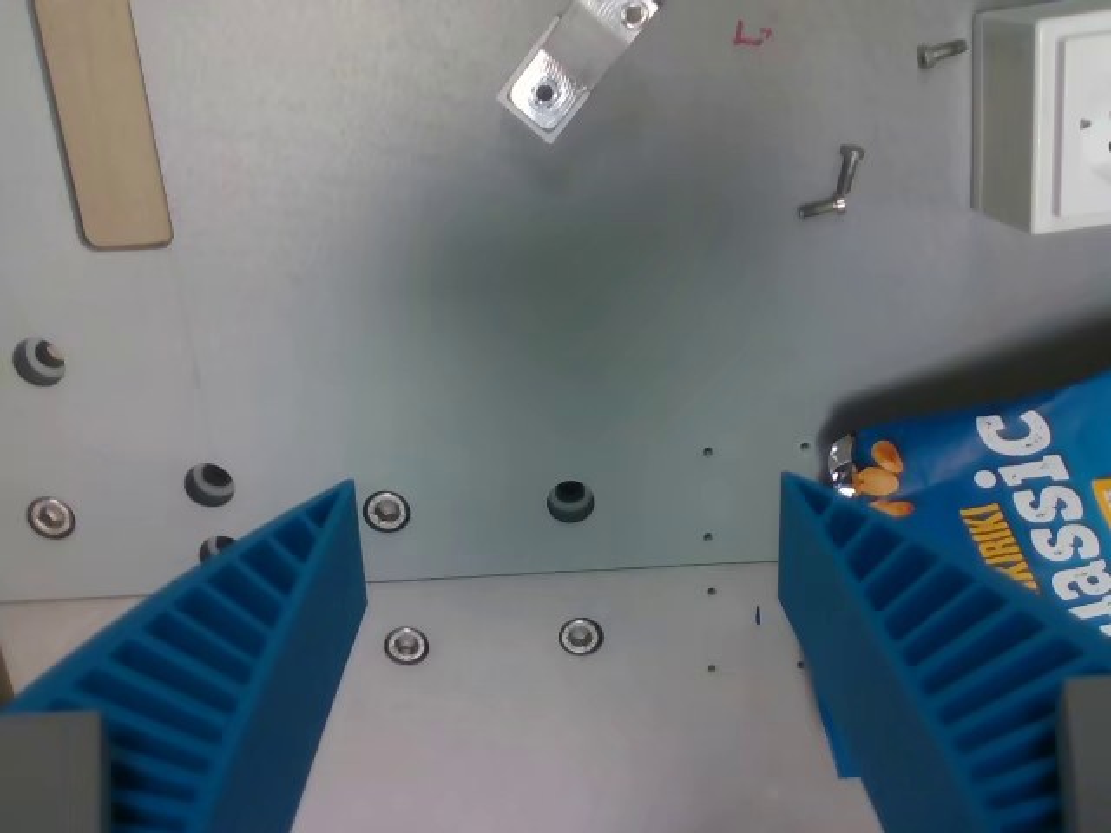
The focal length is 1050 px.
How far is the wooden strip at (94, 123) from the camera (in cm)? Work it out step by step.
Real size ≈ 2.7 cm
Edge pixels: (57, 131), (149, 113)
Apparent size = √((149 - 57)² + (131 - 113)²) = 94 px
Distance = focal length · real size / apparent size = 1050 · 2.7 / 94 = 30.2 cm
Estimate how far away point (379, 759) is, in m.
0.402
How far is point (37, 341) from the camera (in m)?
0.332
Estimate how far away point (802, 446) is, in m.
0.352
